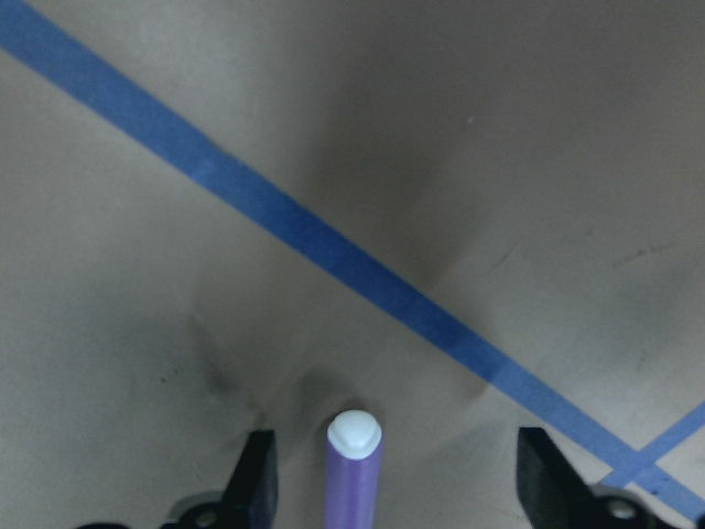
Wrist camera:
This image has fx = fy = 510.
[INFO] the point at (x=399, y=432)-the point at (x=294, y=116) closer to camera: the point at (x=294, y=116)
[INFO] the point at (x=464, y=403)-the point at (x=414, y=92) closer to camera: the point at (x=414, y=92)
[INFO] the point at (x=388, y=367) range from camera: 0.141 m
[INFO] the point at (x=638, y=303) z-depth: 0.142 m
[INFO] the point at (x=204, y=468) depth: 0.151 m
